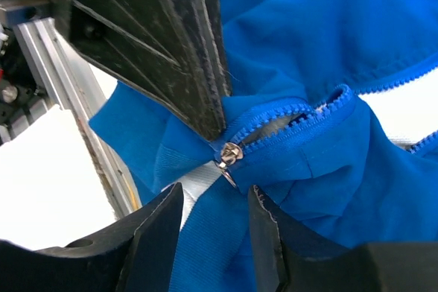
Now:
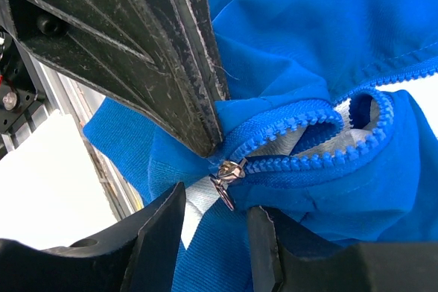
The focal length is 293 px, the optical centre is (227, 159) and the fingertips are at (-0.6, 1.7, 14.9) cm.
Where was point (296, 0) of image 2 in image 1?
[283, 25]
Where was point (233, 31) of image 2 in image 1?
[231, 45]
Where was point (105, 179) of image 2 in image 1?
[101, 170]
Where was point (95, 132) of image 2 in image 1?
[101, 125]
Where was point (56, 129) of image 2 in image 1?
[55, 122]
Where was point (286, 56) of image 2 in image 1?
[274, 67]
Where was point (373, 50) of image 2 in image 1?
[342, 68]
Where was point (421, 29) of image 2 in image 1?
[378, 53]
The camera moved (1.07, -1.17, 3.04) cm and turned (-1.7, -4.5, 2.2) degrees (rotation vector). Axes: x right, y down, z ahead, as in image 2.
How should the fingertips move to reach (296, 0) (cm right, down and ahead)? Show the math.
Match in image 1: (283, 25)
Lens distortion: small
With the camera's turn undone = (283, 25) rotated by (1.7, 4.5, -2.2) degrees = (303, 9)
Disparity in y = 9 − 0 = 9 px, too small to triangulate
Depth ≈ 13.3 cm
Right of the camera = (x − centre x) × depth ÷ focal length = (296 − 227) × 13.3 ÷ 293 = 3.1 cm
Down from the camera = (y − centre y) × depth ÷ focal length = (0 − 159) × 13.3 ÷ 293 = -7.2 cm
Offset = (right, down, depth) − fingertips = (3.1, -7.2, 13.3) − (-0.6, 1.7, 14.9) = (3.7, -8.9, -1.6) cm
Would the fingertips close on that exact spot? no
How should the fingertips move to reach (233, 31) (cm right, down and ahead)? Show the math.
Match in image 1: (231, 45)
Lens distortion: small
With the camera's turn undone = (231, 45) rotated by (1.7, 4.5, -2.2) degrees = (250, 34)
Disparity in x = 250 − 233 = 17 px
Pixels from centre = 250 − 227 = 23 px
Depth = (focal length × move right − pixels from centre × move ahead) ÷ disparity = (293 × 1.07 − 23 × 3.04) ÷ 17 = (313.51 − 69.92) ÷ 17 = 243.59 ÷ 17 = 14.3 cm
Right of the camera = (x − centre x) × depth ÷ focal length = (233 − 227) × 14.3 ÷ 293 = 0.3 cm
Down from the camera = (y − centre y) × depth ÷ focal length = (31 − 159) × 14.3 ÷ 293 = -6.2 cm
Offset = (right, down, depth) − fingertips = (0.3, -6.2, 14.3) − (-0.6, 1.7, 14.9) = (0.9, -7.9, -0.6) cm
Would the fingertips close on that exact spot? no
